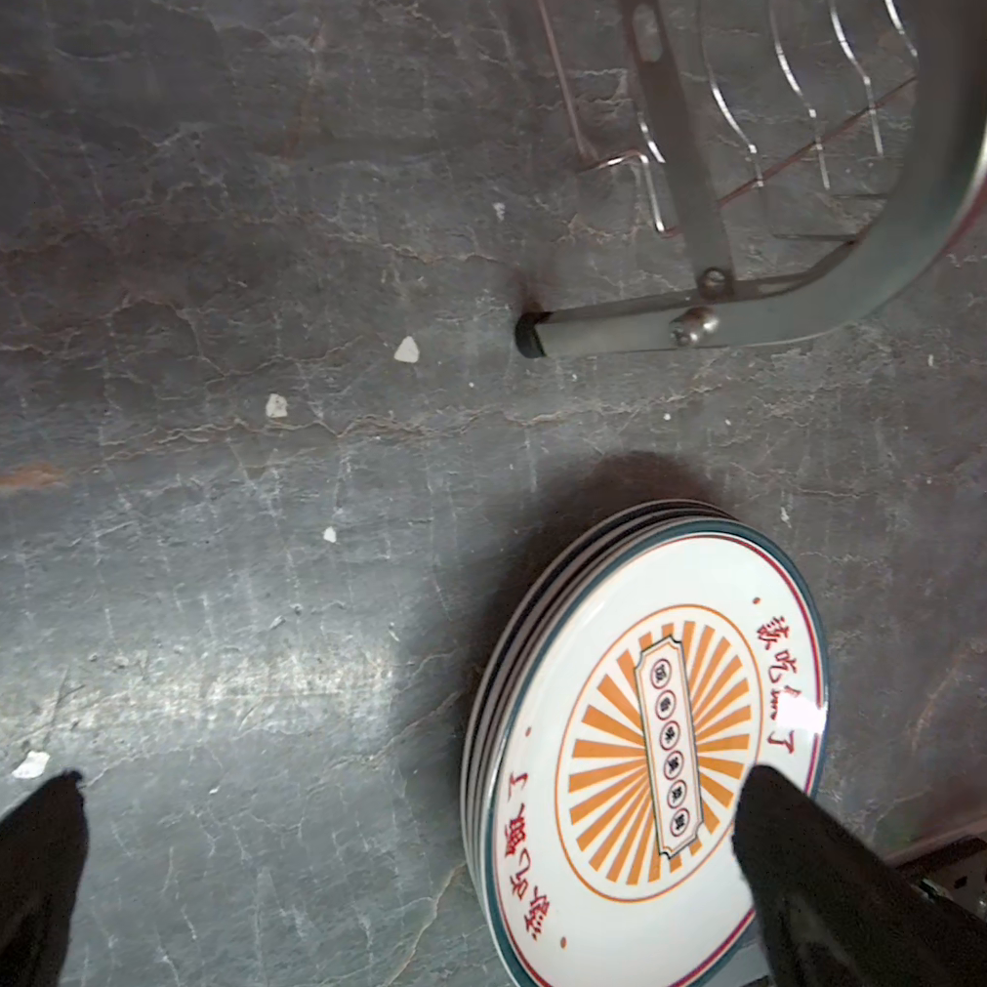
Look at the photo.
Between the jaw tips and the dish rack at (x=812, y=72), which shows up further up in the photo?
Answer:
the dish rack at (x=812, y=72)
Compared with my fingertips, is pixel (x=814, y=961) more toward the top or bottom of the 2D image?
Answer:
bottom
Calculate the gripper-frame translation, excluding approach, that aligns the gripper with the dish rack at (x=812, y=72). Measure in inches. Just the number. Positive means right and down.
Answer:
(7.3, -3.5)
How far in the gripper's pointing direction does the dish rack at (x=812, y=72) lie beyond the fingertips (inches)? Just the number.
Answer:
11.0
